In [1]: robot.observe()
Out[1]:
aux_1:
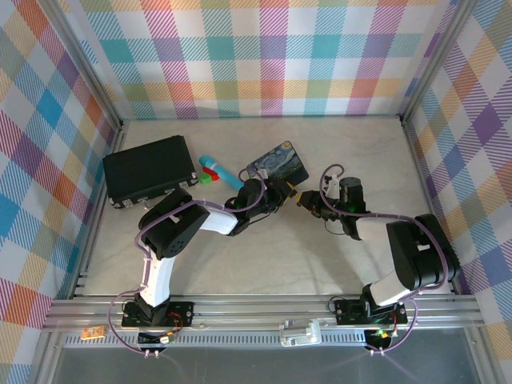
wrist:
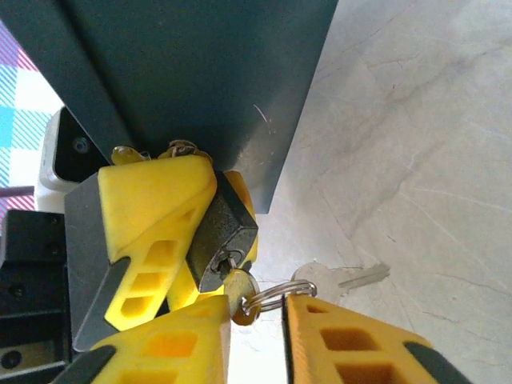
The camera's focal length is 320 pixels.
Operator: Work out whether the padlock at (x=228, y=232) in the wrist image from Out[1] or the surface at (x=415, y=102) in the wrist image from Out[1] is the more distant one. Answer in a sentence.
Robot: My answer is the surface at (x=415, y=102) in the wrist image from Out[1].
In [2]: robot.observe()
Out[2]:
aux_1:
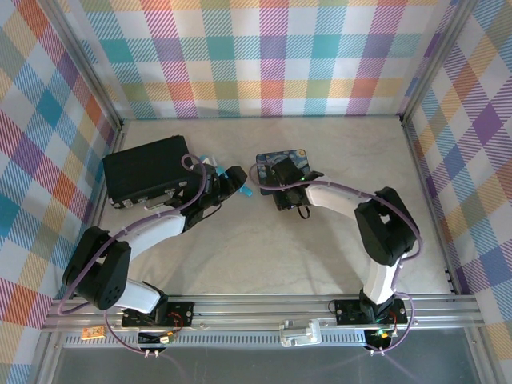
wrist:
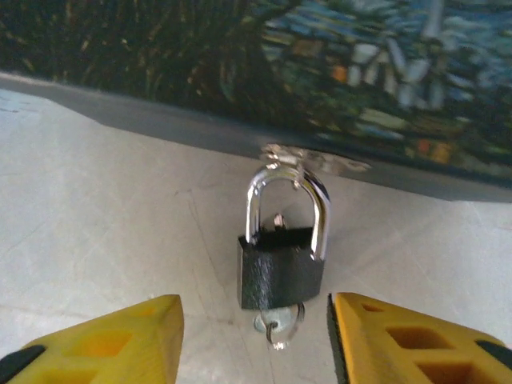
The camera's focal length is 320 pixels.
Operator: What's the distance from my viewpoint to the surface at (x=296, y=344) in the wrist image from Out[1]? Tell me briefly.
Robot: That's 6.9 cm.
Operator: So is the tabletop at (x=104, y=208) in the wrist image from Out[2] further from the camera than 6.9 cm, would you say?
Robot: Yes.
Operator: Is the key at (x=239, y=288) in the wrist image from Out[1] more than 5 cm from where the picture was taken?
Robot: Yes.
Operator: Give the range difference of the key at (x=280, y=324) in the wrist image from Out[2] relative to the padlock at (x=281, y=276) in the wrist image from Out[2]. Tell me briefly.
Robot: 2.0 cm farther.
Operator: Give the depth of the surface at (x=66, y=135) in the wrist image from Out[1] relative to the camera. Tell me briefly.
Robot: 15.9 cm.
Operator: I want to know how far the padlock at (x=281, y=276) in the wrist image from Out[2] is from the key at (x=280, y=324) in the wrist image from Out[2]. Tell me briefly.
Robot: approx 3.2 cm
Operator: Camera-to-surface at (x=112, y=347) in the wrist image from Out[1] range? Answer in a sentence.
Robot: The camera is 6.3 cm from the surface at (x=112, y=347) in the wrist image from Out[1].
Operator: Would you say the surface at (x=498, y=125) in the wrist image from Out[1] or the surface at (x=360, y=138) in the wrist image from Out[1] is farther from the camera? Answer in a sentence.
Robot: I'd go with the surface at (x=360, y=138) in the wrist image from Out[1].
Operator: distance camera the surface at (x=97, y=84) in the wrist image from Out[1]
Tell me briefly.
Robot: The depth is 8.5 cm.
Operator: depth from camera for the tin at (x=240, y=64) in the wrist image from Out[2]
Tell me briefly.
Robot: 5.5 cm from the camera.
